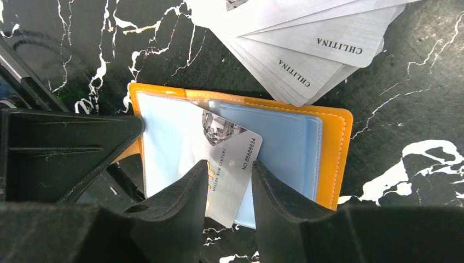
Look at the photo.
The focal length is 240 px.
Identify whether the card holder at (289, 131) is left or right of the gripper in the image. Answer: Looks like right.
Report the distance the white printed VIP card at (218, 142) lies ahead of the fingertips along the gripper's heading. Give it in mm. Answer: Around 15 millimeters to go.
